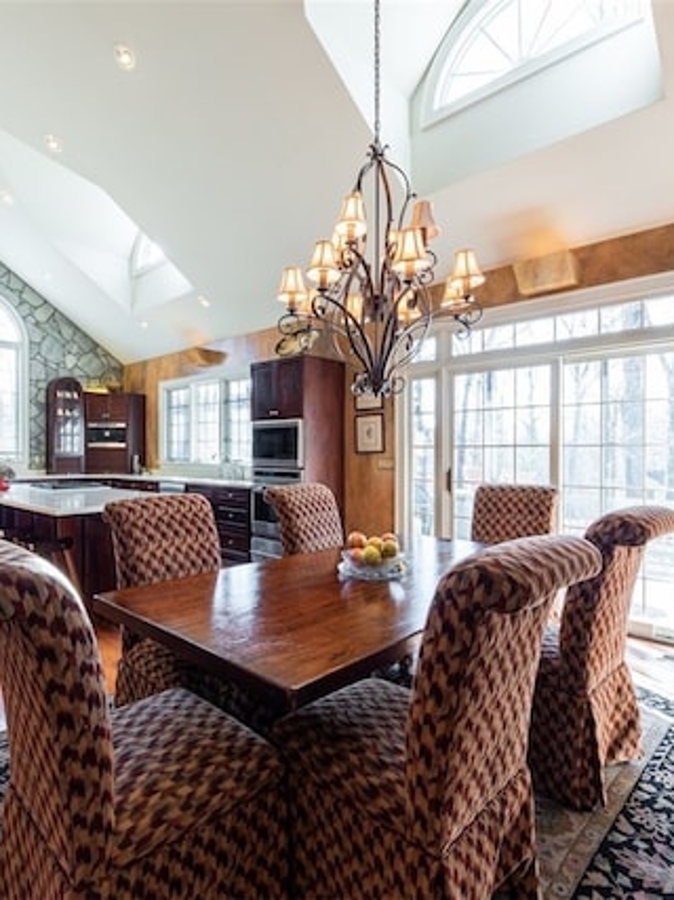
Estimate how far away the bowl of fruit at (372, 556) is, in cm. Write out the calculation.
Opposite edges: (337, 566), (406, 566)
Actual span: about 27.4 cm
Span in the image = 406 - 337 = 69 px
Focal length: about 560 px
Depth = focal length * actual span / span in the image = 560 * 27.4 / 69 = 222.4 cm
